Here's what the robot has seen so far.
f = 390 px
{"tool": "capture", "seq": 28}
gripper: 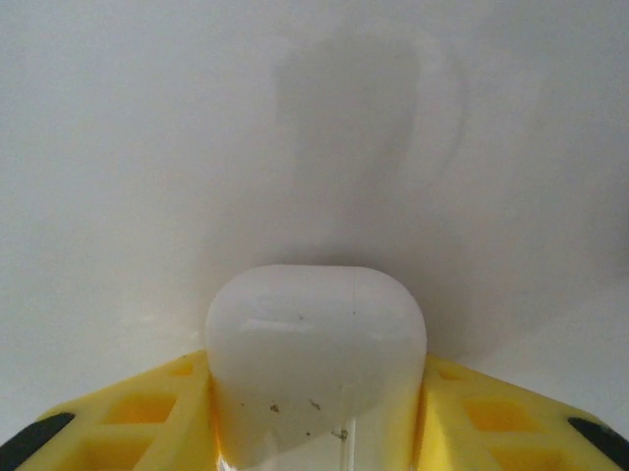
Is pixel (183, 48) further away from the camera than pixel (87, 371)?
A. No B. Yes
A. No

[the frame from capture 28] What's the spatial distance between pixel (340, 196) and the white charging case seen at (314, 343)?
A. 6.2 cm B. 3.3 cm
B. 3.3 cm

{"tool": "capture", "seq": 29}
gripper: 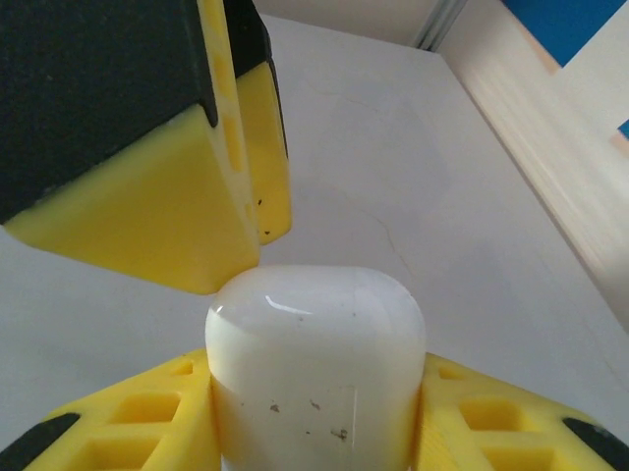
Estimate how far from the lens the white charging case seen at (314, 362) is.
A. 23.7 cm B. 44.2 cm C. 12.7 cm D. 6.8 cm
D. 6.8 cm

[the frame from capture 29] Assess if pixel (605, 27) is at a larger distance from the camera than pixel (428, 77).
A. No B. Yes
A. No

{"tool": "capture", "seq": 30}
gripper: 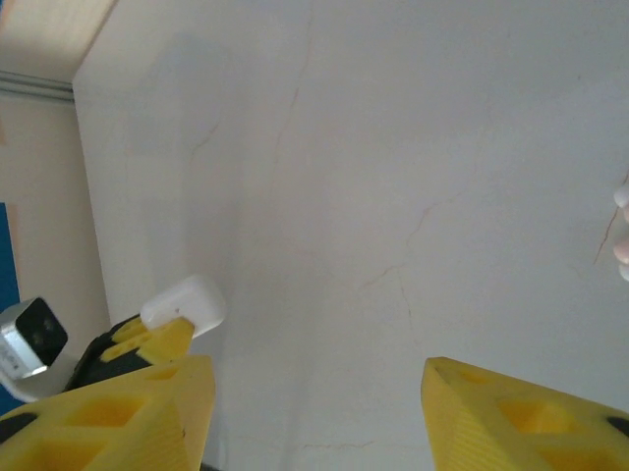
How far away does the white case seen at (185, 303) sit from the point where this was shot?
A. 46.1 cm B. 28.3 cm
B. 28.3 cm

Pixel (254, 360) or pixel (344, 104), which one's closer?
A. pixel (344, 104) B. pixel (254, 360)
A. pixel (344, 104)

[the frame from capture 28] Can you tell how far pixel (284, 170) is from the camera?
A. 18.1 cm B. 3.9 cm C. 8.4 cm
C. 8.4 cm

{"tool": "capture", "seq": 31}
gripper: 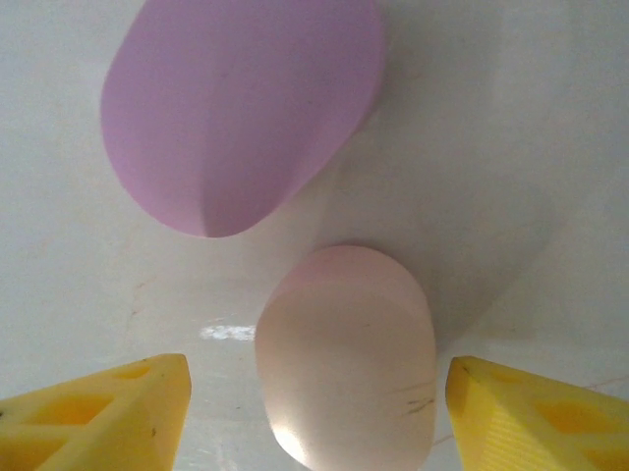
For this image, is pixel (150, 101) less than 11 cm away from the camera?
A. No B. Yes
B. Yes

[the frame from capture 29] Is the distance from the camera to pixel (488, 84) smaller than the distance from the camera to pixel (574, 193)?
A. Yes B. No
B. No

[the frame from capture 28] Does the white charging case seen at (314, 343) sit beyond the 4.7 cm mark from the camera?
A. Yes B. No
A. Yes

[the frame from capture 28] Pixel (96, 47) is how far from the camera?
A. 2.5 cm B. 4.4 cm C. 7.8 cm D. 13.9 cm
C. 7.8 cm

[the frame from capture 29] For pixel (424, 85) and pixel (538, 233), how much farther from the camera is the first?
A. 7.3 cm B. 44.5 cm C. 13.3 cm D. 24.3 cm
C. 13.3 cm

